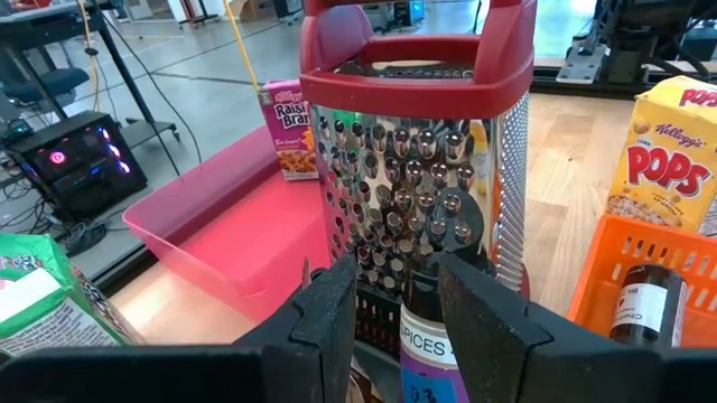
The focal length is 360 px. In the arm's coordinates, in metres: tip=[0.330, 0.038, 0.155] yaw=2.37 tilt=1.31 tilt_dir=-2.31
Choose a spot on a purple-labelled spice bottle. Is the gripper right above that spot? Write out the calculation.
Purple-labelled spice bottle: at (427, 343)
Spot straight below the gripper: below the picture
Gap right in the picture ≈ 0.014 m
Gap up in the picture ≈ 0.022 m
Picture right, in the arm's axes = (cos(yaw), sin(yaw)) = (cos(2.37), sin(2.37)) = (-0.717, 0.697)
Picture up, in the arm's axes = (-sin(yaw), cos(yaw)) = (-0.697, -0.717)
Move = gap right × picture right + gap up × picture up = 0.014 × (-0.717, 0.697) + 0.022 × (-0.697, -0.717) = (-0.025, -0.006) m
New position = tip + move = (0.330, 0.038) + (-0.025, -0.006) = (0.305, 0.032) m
Distance to move = √((-0.025)² + (-0.006)²) = 0.026 m
Lined up (within 0.02 m)? 0.026 ≥ 0.02, so no
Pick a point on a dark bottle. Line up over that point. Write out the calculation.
Dark bottle: at (643, 305)
Spot straight below the gripper: below the picture
Gap right in the picture ≈ 0.152 m
Gap up in the picture ≈ 0.067 m
Picture right, in the arm's axes = (cos(yaw), sin(yaw)) = (cos(2.37), sin(2.37)) = (-0.717, 0.697)
Picture up, in the arm's axes = (-sin(yaw), cos(yaw)) = (-0.697, -0.717)
Move = gap right × picture right + gap up × picture up = 0.152 × (-0.717, 0.697) + 0.067 × (-0.697, -0.717) = (-0.156, 0.058) m
New position = tip + move = (0.330, 0.038) + (-0.156, 0.058) = (0.174, 0.096) m
Distance to move = √((-0.156)² + 0.058²) = 0.166 m
Already lined up (within 0.02 m)? 0.166 ≥ 0.02, so no
